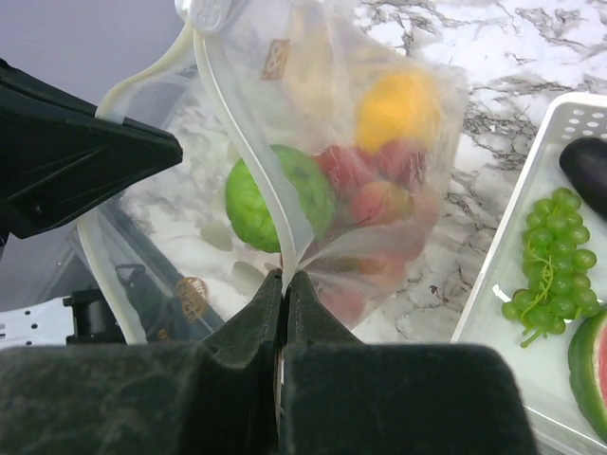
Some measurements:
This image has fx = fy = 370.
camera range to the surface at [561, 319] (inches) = 13
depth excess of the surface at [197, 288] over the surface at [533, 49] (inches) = 5
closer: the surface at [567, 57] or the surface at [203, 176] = surface at [567, 57]
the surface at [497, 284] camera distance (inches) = 15
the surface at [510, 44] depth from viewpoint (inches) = 17
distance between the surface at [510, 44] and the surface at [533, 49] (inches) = 1
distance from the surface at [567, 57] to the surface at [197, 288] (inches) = 22
